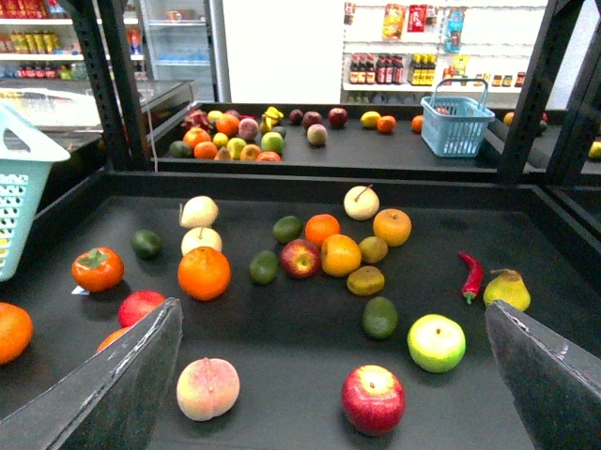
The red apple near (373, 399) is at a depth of 0.46 m.
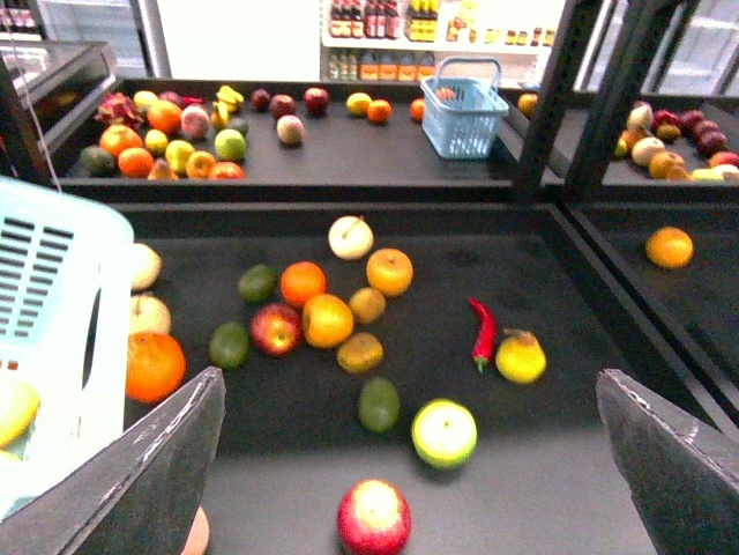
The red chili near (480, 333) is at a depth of 0.80 m.
